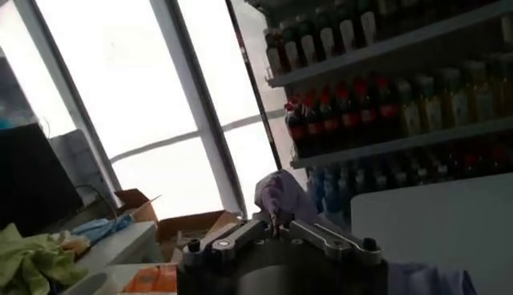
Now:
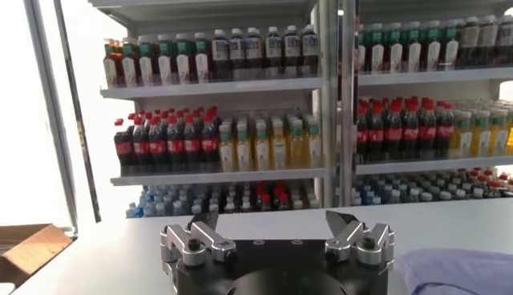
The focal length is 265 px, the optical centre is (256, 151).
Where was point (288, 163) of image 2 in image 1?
[499, 110]
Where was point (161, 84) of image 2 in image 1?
[326, 58]
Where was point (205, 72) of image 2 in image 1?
[373, 31]
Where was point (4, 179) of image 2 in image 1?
[186, 178]
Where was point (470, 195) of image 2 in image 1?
out of view
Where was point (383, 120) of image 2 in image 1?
out of view
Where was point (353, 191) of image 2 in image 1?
out of view
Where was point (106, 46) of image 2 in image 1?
[266, 36]
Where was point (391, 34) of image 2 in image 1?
out of view
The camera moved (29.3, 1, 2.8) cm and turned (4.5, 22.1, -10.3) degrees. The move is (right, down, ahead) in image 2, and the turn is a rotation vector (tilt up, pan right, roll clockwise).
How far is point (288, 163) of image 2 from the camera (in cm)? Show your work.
In image 1: (499, 110)
Lens distortion: small
Without the rotation = (499, 110) rotated by (-4.5, -22.1, 10.3) degrees = (355, 164)
Shift in x = 355 - 288 = 67 px
Pixels from centre = 355 - 256 = 99 px
Depth = (focal length × move right - pixels from centre × move ahead) / shift = (265 × 29.3 - 99 × 2.8) / 67 = (7764.5 - 277.2) / 67 = 7487.3 / 67 = 111.8 cm
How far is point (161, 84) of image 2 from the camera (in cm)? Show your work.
In image 1: (326, 58)
Lens distortion: small
Without the rotation = (326, 58) rotated by (-4.5, -22.1, 10.3) degrees = (235, 88)
Shift in x = 235 - 161 = 74 px
Pixels from centre = 235 - 256 = -21 px
Depth = (focal length × move right - pixels from centre × move ahead) / shift = (265 × 29.3 - (-21) × 2.8) / 74 = (7764.5 - (-58.8)) / 74 = 7823.3 / 74 = 105.7 cm
